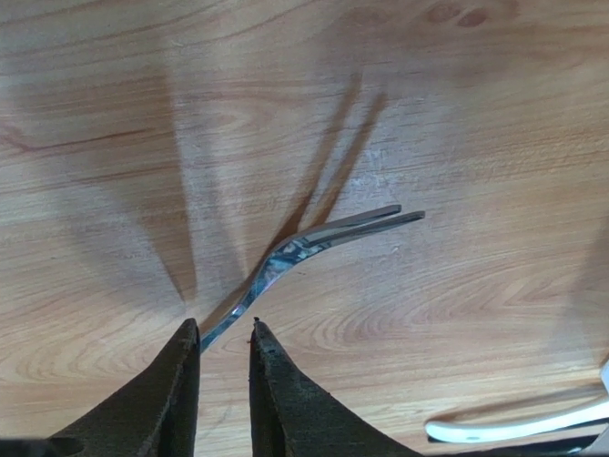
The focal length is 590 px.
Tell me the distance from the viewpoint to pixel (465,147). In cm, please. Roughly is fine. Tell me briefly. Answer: From the viewpoint of this photo, pixel (465,147) is 12 cm away.
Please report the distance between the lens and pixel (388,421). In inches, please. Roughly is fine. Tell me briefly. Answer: Pixel (388,421) lies at roughly 10 in from the camera.
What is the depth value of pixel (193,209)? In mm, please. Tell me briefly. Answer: Seen from the camera, pixel (193,209) lies at a depth of 119 mm.
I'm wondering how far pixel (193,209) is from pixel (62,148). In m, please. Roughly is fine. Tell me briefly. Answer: The vector from pixel (62,148) to pixel (193,209) has a length of 0.03 m.
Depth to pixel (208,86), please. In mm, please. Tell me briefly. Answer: The camera sees pixel (208,86) at a depth of 95 mm.
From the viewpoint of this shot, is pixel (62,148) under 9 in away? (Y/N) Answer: Y
